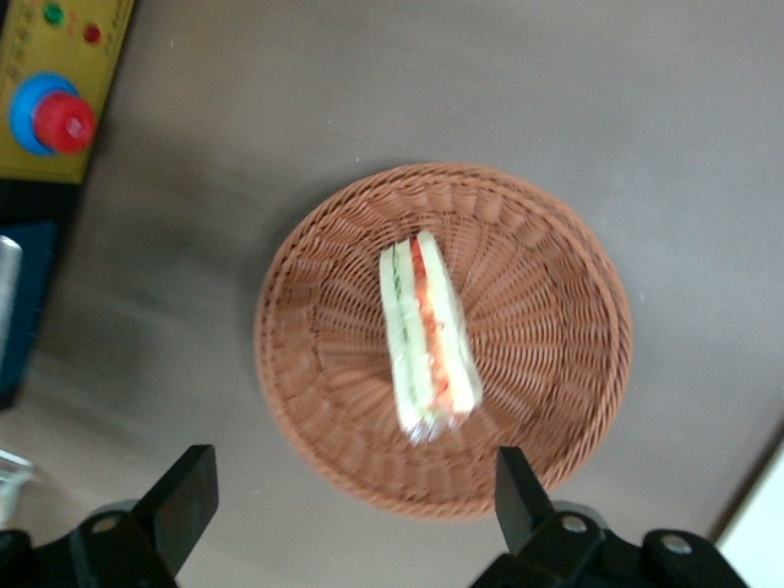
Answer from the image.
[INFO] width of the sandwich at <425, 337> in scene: 5.8 cm
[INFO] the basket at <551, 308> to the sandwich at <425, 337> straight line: 13.1 cm
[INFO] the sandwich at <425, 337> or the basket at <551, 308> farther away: the basket
